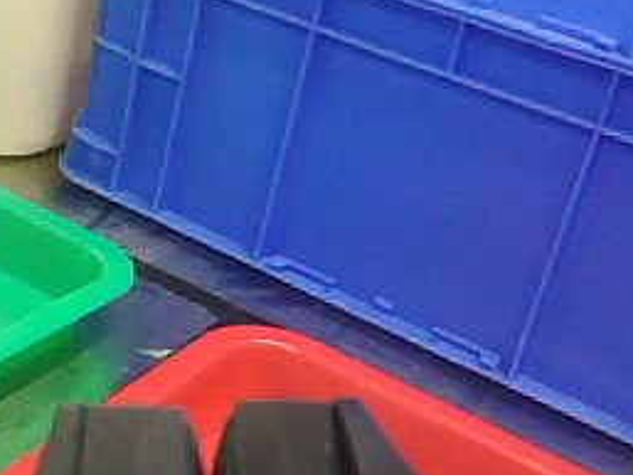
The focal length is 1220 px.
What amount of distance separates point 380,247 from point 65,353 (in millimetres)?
165

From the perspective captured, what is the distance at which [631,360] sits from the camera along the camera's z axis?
55.2 cm

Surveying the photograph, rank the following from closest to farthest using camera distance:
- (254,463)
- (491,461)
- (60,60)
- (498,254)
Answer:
1. (254,463)
2. (491,461)
3. (498,254)
4. (60,60)

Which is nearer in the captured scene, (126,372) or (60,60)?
(126,372)

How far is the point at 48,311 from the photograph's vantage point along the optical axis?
48.9cm

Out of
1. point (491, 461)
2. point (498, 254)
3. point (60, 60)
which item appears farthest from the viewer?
point (60, 60)

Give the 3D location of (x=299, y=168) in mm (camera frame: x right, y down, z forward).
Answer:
(-9, -34, 600)

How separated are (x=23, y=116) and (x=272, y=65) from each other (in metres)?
0.16

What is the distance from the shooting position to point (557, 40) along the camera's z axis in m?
0.52

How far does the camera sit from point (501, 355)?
58.0cm

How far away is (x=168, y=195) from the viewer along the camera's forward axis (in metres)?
0.64

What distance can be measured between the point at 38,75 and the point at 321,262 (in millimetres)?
192

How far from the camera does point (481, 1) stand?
0.54 metres

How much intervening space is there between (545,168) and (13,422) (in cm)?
25.1

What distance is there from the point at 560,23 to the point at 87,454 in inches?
17.77

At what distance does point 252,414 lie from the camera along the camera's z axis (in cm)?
11.2

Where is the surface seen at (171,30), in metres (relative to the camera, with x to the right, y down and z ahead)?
(-0.074, -0.105, 0.609)

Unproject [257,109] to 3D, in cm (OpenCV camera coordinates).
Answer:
(-3.0, -6.3, 60.0)

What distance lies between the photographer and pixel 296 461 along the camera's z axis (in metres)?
0.10

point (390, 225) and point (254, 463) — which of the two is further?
point (390, 225)

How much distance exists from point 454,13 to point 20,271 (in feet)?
0.75

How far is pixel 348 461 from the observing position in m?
0.10

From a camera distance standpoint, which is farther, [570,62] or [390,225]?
[390,225]
